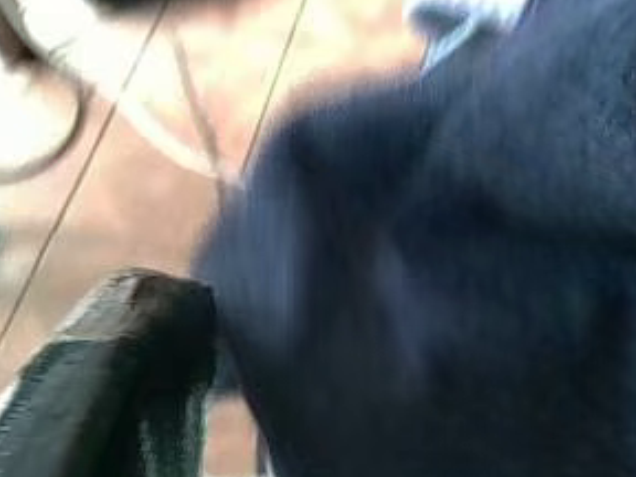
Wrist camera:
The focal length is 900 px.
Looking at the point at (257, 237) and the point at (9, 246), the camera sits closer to the point at (257, 237).
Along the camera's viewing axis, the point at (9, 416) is 7.0 cm out.
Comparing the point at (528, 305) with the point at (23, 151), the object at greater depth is the point at (23, 151).
